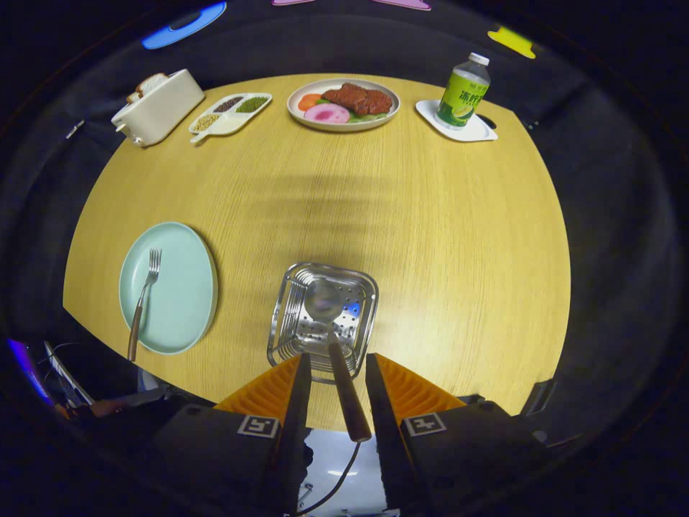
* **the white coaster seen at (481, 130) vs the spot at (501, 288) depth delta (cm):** 6
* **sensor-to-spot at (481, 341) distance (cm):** 24
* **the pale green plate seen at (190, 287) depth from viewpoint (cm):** 27
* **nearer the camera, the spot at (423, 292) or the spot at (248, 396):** spot at (248, 396)
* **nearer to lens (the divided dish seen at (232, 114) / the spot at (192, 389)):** spot at (192, 389)
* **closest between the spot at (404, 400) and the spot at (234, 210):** spot at (404, 400)
